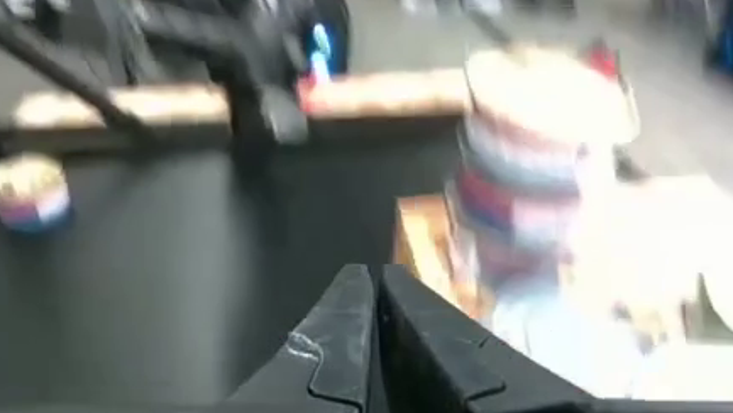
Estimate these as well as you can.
Who is nearer to the camera, the spot at <266, 322> or the spot at <642, 2>?
The spot at <266, 322>.
The spot at <529, 359> and the spot at <505, 31>: which is further from the camera?
The spot at <505, 31>.
Report the depth difference of the spot at <688, 51> with respect to the spot at <703, 99>. (in meters) A rough figure will do.
0.5 meters.
I'd like to know the distance between the spot at <266, 322> and the spot at <505, 31>. (in meters) A rough figure will do.
3.5 meters.
